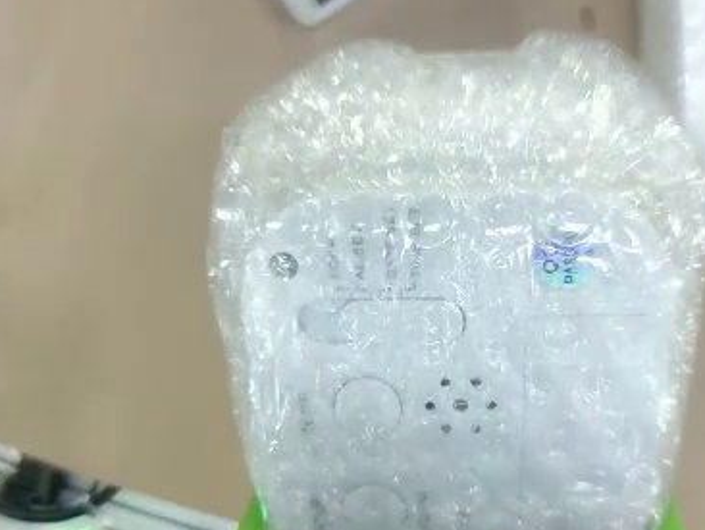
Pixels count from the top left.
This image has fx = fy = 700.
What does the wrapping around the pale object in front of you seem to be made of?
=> It seems to be made of clear plastic bubble wrap.
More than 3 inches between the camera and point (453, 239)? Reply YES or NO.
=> YES
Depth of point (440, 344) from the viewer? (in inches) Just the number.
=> 3.8
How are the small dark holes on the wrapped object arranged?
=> A ring around a central hole
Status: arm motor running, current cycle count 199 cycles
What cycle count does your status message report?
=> 199 cycles
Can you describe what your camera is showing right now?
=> A pale plastic device with a switch, round buttons and a shiny sticker is wrapped in clear bubble wrap above a plain brownish surface, with bits of green showing at the bottom edge.
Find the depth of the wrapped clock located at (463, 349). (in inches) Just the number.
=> 3.8
